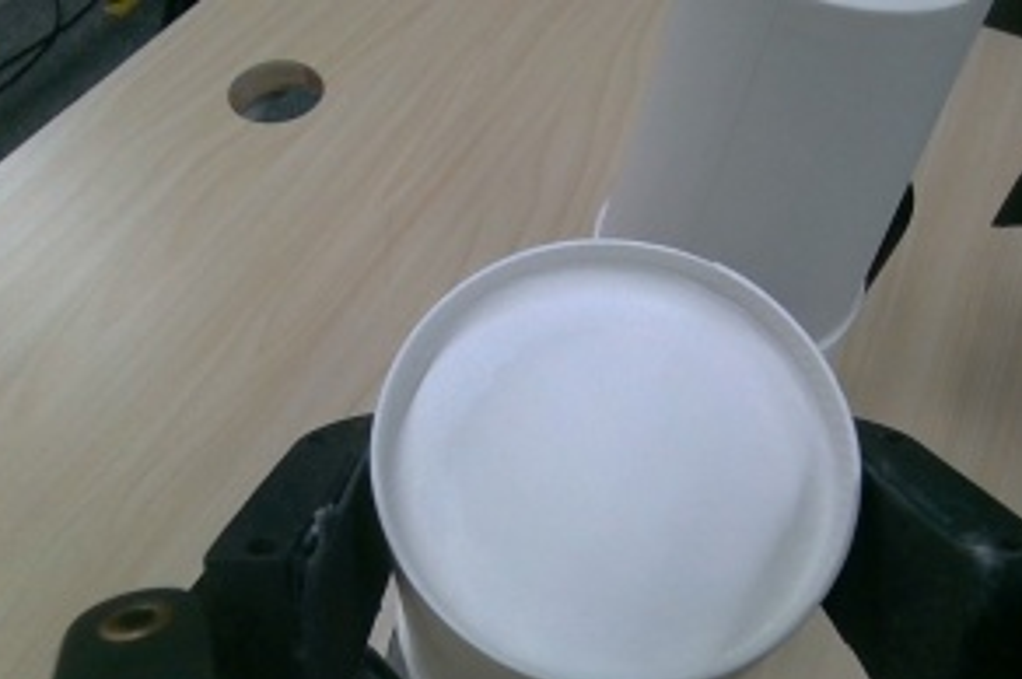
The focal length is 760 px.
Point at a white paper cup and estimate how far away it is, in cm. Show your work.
Location: (614, 456)
Opposite edges: (420, 324), (757, 661)
Span in the image = √((757 - 420)² + (661 - 324)²) = 477 px
Physical span ≈ 5.2 cm
Depth = focal length × physical span / span in the image = 760 × 5.2 / 477 = 8.3 cm
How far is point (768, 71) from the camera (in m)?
0.130
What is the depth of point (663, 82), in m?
0.153
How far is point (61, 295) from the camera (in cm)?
32.8
